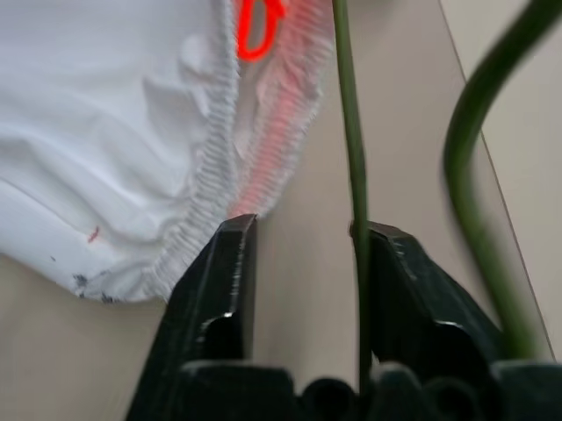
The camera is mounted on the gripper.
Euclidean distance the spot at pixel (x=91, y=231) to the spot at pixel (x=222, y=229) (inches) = 3
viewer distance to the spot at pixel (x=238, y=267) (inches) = 3
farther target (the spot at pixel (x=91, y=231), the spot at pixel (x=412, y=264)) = spot at pixel (x=91, y=231)
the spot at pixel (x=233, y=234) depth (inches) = 3
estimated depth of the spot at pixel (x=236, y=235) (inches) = 3
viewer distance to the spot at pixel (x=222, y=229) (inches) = 3
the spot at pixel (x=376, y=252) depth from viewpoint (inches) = 3
